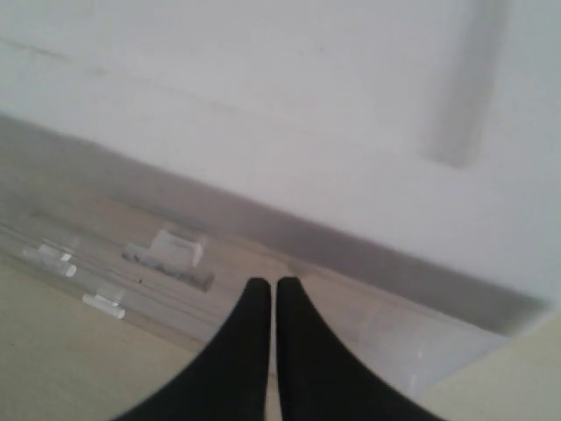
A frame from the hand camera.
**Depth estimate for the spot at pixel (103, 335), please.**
About 300 mm from the camera.

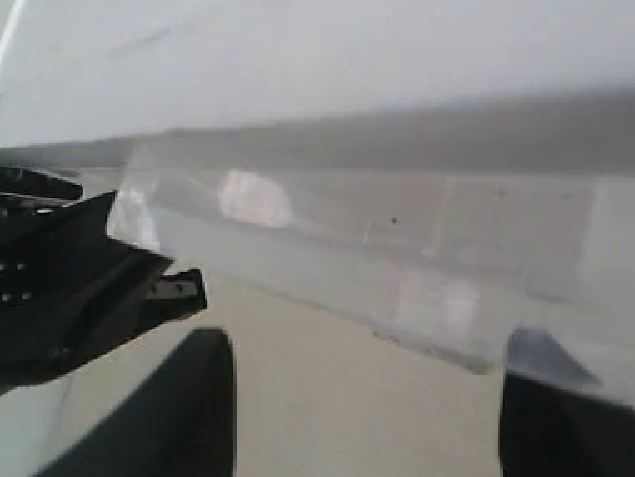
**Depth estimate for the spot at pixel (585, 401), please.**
About 95 mm from the camera.

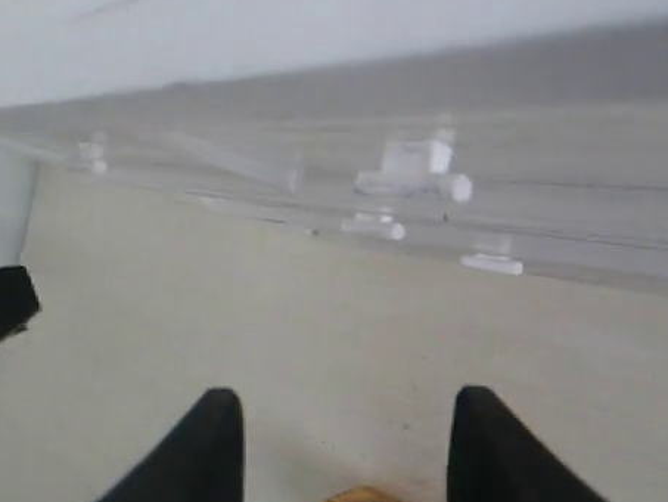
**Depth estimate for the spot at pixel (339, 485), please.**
About 405 mm from the camera.

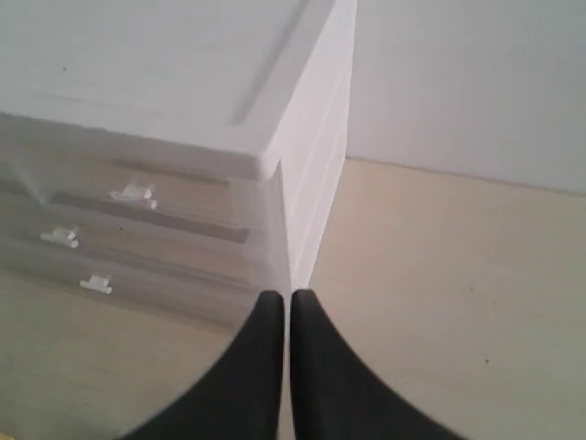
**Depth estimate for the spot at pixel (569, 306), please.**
About 402 mm from the camera.

